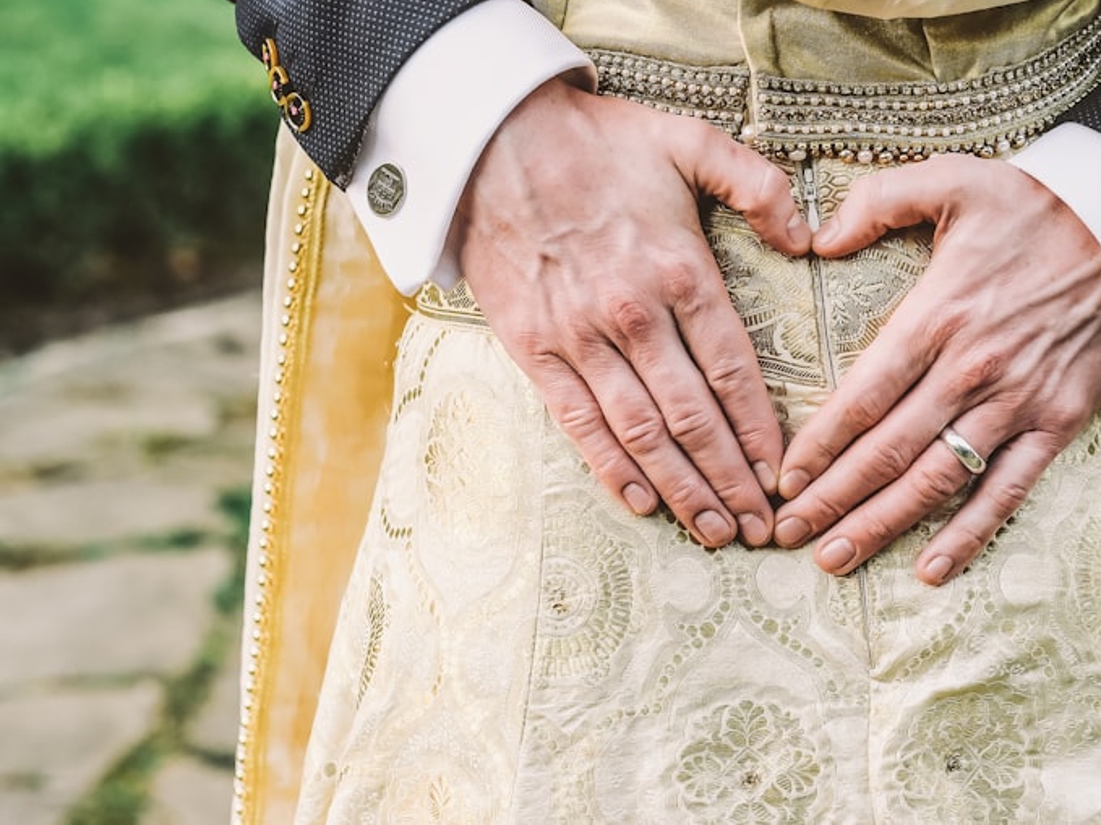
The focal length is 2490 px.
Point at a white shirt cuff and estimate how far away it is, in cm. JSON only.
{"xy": [448, 128], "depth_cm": 91.2}
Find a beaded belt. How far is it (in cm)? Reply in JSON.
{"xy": [873, 107], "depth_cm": 93.4}
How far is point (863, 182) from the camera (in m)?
0.922
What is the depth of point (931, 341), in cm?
90.4
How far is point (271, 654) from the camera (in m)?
1.079
